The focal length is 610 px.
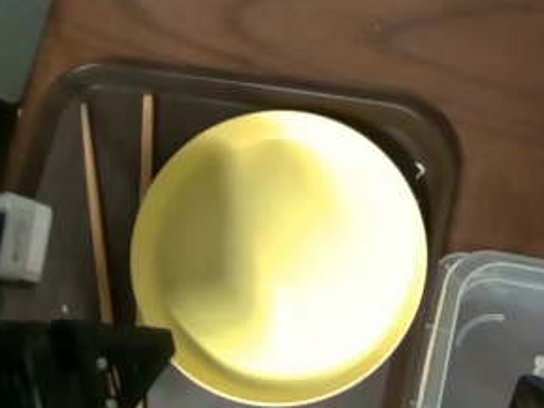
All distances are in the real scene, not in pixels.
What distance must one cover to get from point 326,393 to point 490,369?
9.3 centimetres

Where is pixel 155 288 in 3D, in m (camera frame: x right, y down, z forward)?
(-0.080, 0.057, 0.408)

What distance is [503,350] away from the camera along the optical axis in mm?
366

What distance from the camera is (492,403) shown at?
361 mm

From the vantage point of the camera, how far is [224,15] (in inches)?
17.92

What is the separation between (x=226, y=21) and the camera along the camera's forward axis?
0.453 meters

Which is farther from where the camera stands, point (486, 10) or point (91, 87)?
point (91, 87)

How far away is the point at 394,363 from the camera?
377 millimetres

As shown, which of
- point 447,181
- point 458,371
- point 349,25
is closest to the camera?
point 458,371

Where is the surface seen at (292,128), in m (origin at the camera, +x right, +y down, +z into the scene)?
(0.012, -0.050, 0.412)

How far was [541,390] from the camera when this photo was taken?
9.2 centimetres

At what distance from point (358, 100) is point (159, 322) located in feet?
0.651

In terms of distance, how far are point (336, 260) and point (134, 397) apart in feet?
0.514

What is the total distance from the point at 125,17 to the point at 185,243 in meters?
0.191

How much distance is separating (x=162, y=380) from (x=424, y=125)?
0.238m

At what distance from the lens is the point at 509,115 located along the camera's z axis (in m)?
0.404

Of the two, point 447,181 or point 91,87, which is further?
point 91,87

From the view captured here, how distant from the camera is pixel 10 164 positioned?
0.455 m

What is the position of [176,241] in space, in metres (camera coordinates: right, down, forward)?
(-0.067, 0.026, 0.417)

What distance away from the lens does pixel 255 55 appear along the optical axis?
0.443 meters

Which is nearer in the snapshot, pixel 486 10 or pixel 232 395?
pixel 232 395

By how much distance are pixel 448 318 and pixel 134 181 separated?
22.7 centimetres

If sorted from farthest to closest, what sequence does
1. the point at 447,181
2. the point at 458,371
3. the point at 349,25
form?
1. the point at 349,25
2. the point at 447,181
3. the point at 458,371
